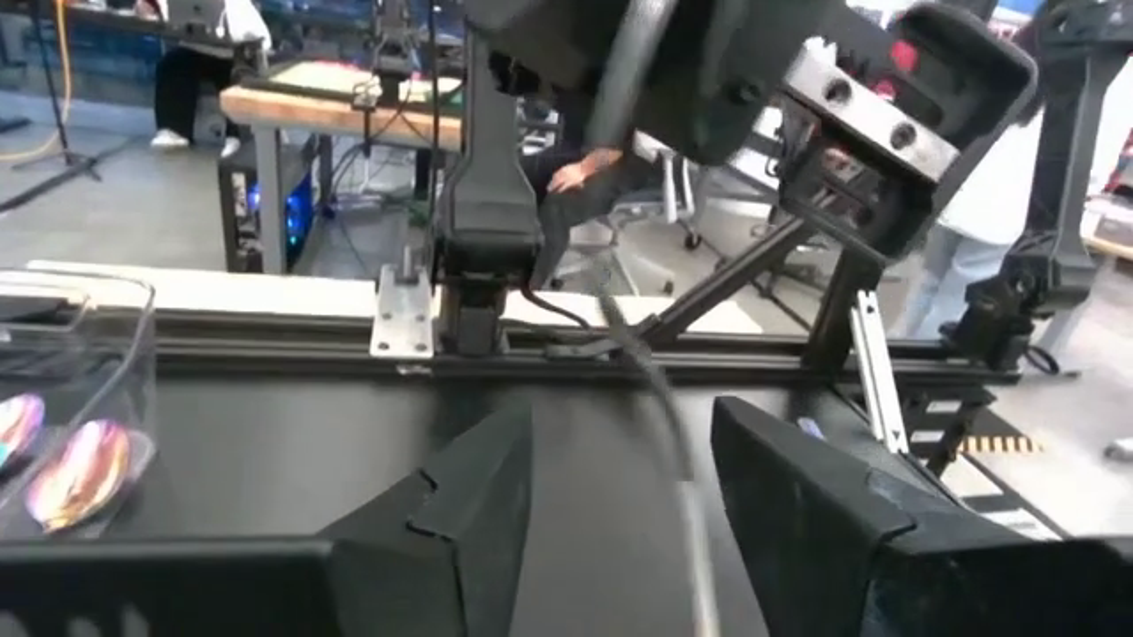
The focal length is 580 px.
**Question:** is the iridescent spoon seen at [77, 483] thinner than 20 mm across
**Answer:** no

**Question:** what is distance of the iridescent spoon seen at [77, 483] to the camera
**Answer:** 298 mm

